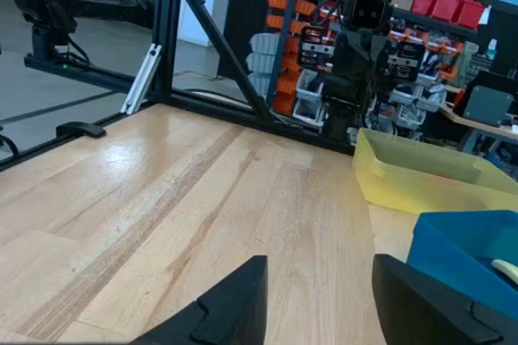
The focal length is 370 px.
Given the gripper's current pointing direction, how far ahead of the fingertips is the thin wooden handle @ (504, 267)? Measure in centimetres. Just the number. 29.8
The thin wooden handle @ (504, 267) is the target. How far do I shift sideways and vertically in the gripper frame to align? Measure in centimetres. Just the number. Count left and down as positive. -25.9, 17.2
